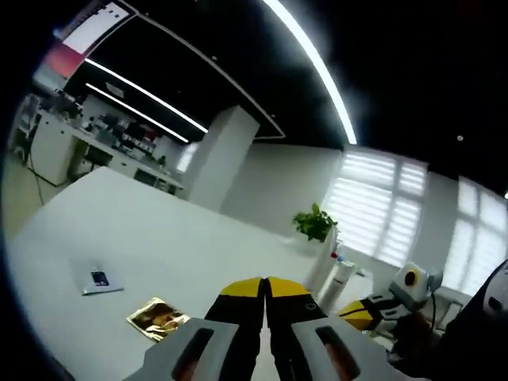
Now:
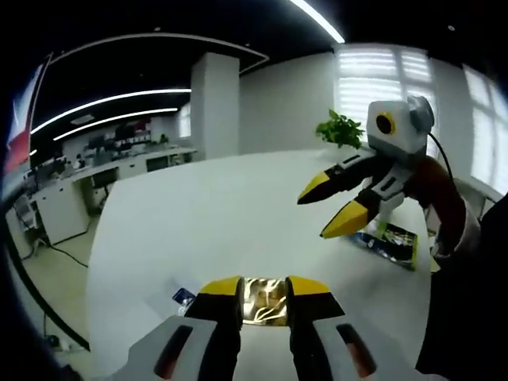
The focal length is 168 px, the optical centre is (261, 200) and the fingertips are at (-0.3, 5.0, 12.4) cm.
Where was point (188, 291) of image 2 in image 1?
[105, 277]
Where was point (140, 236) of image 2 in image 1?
[97, 219]
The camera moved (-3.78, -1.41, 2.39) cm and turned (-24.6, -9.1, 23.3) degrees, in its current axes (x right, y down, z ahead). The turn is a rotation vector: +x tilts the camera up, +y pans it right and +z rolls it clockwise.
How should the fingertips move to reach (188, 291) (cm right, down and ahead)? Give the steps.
Match in image 1: (105, 277)
Lens distortion: too large to triangulate
Estimated depth ≈ 16.1 cm
Right of the camera ≈ -8.5 cm
Down from the camera ≈ 10.5 cm
Offset = (right, down, depth) − fingertips = (-8.5, 10.5, 16.1) − (-0.3, 5.0, 12.4) = (-8.2, 5.5, 3.7) cm
If I closed now, would that point be between the fingertips? no
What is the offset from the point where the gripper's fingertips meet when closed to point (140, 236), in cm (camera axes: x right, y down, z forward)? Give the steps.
Match in image 1: (97, 219)
Lens distortion: too large to triangulate
Estimated depth ≈ 25.2 cm
Right of the camera ≈ -22.8 cm
Down from the camera ≈ 6.8 cm
Offset = (right, down, depth) − fingertips = (-22.8, 6.8, 25.2) − (-0.3, 5.0, 12.4) = (-22.5, 1.8, 12.8) cm
If I closed now, would that point be between the fingertips? no
